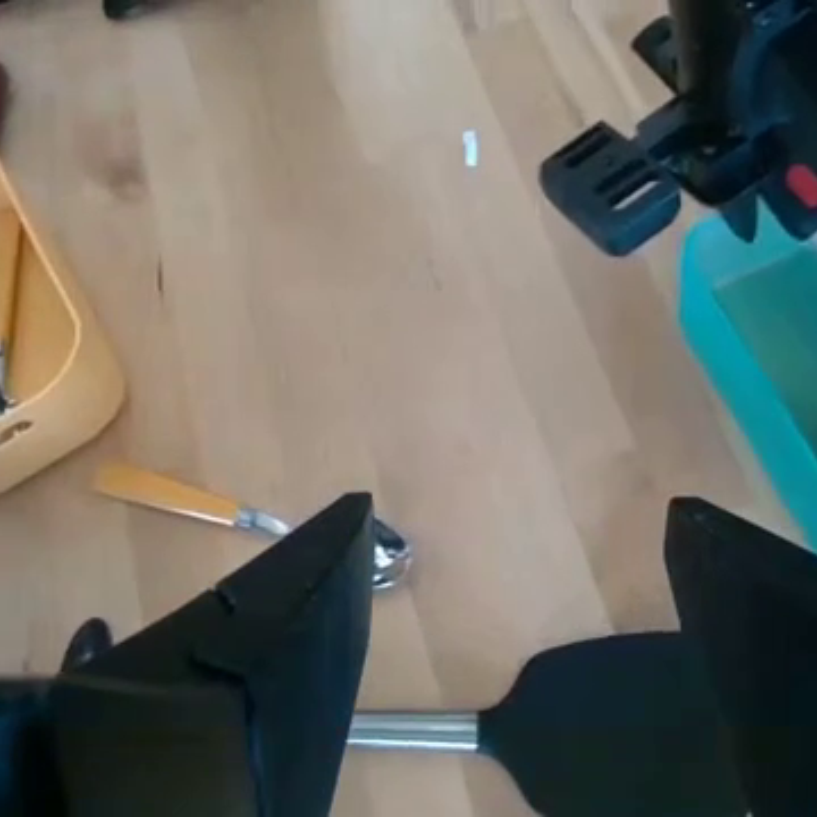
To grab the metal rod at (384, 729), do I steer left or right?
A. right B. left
B
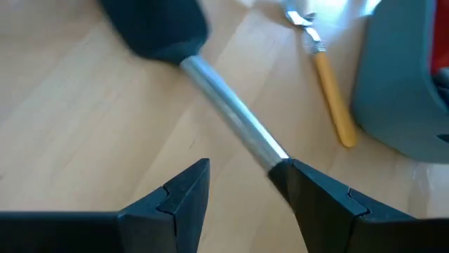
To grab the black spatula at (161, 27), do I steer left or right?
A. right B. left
B
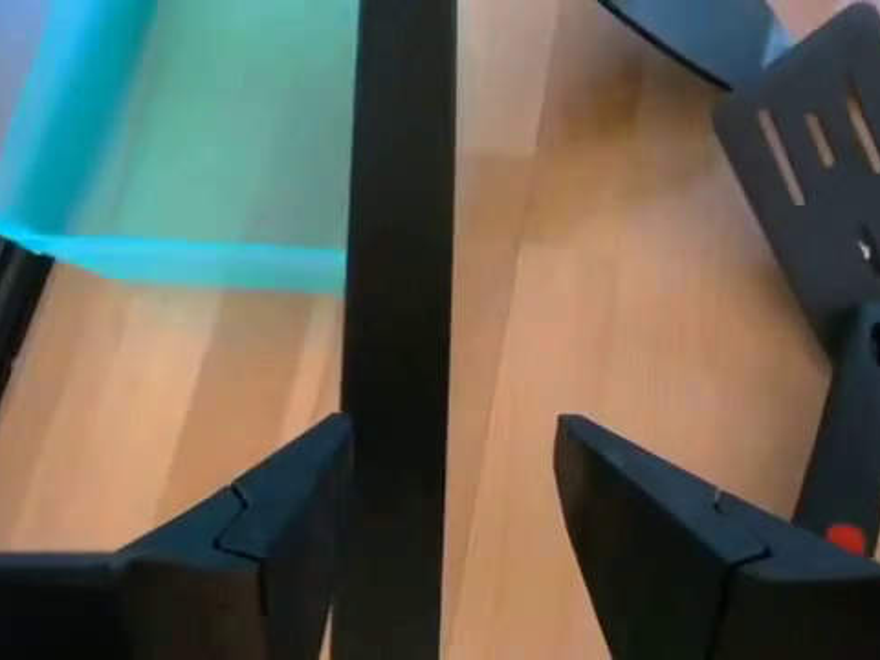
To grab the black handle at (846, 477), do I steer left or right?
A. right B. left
A
